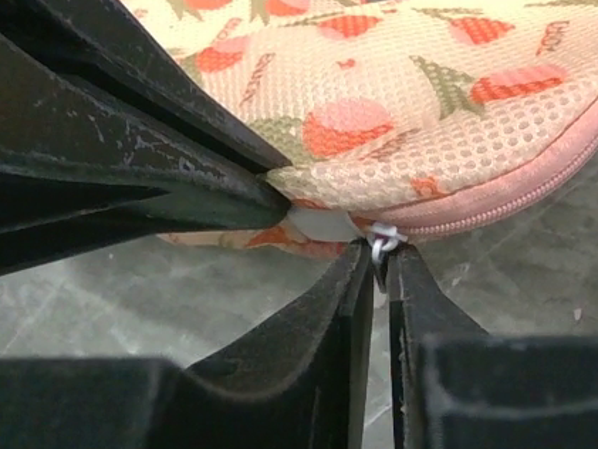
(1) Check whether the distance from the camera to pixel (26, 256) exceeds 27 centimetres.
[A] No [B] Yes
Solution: A
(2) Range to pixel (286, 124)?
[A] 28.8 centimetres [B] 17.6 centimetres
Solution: B
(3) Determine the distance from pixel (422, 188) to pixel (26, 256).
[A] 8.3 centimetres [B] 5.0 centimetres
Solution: A
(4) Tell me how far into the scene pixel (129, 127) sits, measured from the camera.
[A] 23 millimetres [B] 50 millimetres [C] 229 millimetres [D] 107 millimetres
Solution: D
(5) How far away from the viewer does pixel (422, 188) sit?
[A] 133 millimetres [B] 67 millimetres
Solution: A
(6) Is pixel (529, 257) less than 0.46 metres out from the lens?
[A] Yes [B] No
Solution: A
